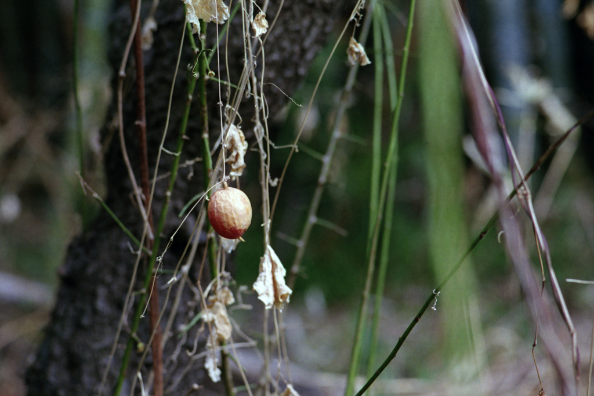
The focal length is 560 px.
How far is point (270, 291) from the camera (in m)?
0.570
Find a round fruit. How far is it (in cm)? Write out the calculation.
Pixel: (230, 213)
Edge pixels: (225, 184), (233, 239)
Span in pixels = √((233 − 225)² + (239 − 184)²) = 56 px
Physical span ≈ 5.3 cm
Distance from the camera = focal length × physical span ÷ span in pixels = 560 × 5.3 ÷ 56 = 53.0 cm
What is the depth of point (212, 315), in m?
0.662
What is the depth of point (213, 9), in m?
0.580
